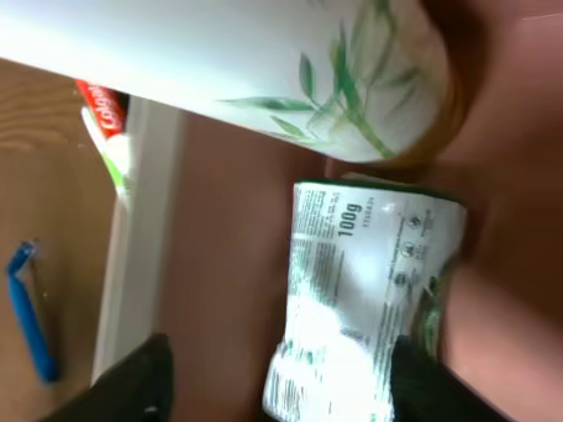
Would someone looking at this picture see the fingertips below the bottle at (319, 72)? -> yes
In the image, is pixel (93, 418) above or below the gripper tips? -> below
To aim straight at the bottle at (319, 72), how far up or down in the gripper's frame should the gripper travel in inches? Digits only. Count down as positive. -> -2.6
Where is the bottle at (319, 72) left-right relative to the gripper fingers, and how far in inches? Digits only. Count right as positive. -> 0.3
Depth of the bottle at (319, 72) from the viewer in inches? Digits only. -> 3.0
